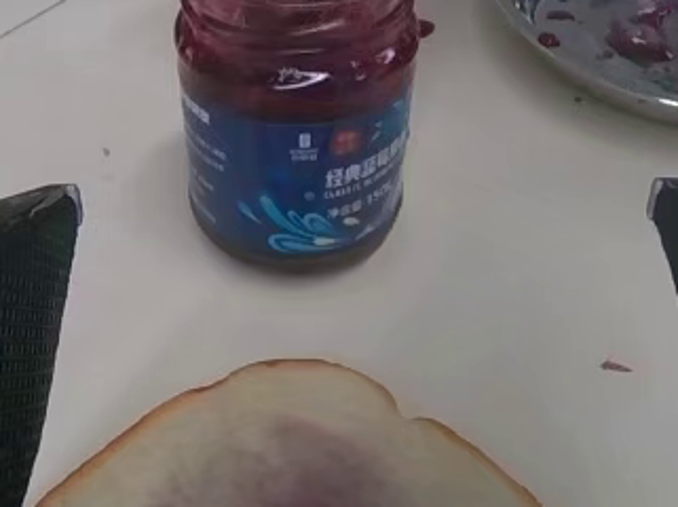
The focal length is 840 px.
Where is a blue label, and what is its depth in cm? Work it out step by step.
Pixel: (279, 189)
Opposite edges: (191, 175), (400, 175)
Size in pixels = 400 - 191 = 209 px
Real size: about 5.2 cm
Depth = focal length * real size / size in pixels = 840 * 5.2 / 209 = 20.9 cm
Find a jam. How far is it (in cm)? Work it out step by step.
Pixel: (296, 87)
Opposite edges: (180, 82), (410, 92)
Size in pixels = sqrt((410 - 180)^2 + (92 - 82)^2) = 230 px
Real size: about 5.3 cm
Depth = focal length * real size / size in pixels = 840 * 5.3 / 230 = 19.4 cm
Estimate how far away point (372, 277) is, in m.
0.226
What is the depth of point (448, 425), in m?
0.192
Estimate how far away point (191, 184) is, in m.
0.219
